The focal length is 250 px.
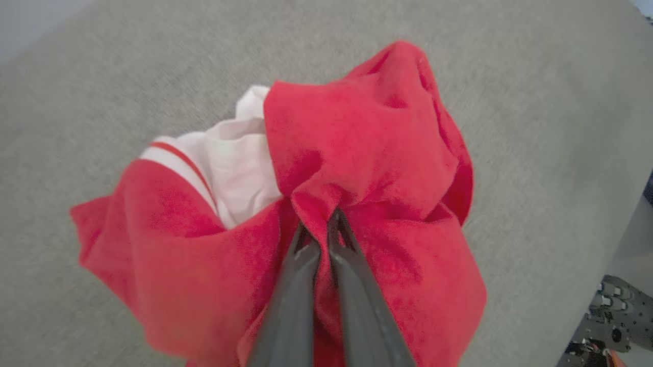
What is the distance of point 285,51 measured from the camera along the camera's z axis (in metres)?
0.18

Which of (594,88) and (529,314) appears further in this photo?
(594,88)

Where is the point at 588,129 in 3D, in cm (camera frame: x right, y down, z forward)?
(24.1, -4.3, 21.6)

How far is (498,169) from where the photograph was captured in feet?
0.62

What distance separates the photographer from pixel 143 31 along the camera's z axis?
0.18 metres

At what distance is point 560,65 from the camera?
8.73 inches

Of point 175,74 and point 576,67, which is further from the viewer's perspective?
point 576,67

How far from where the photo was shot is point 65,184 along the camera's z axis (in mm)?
148

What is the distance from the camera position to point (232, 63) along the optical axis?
17.8 cm

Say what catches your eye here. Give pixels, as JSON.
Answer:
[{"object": "white sleeve", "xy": [239, 158]}]

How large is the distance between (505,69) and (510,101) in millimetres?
30

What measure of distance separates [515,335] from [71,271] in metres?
0.29

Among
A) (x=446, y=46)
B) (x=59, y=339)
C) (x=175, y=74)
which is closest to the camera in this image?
(x=59, y=339)

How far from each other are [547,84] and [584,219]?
12.1 cm

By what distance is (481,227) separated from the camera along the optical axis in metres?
0.18

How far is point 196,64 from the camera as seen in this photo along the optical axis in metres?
0.18

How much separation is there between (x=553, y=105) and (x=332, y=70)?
0.20 metres

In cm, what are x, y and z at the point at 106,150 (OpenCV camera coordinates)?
(-13.8, -1.6, 15.5)
